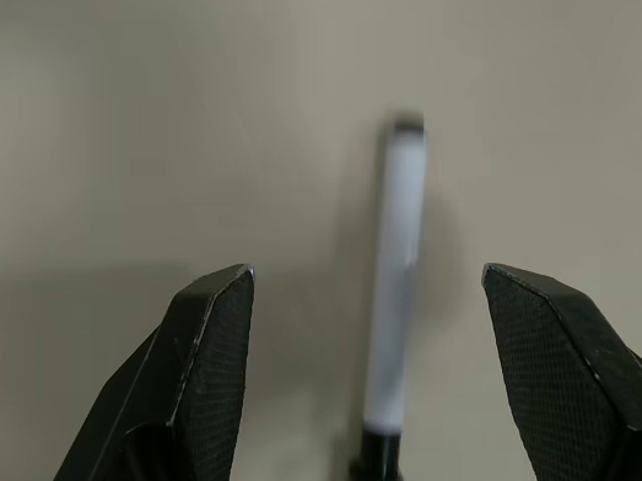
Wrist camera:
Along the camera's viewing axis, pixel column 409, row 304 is 4.4 inches out.
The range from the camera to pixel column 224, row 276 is 3.9 inches.
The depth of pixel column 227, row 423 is 3.2 inches.
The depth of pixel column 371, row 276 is 4.5 inches.
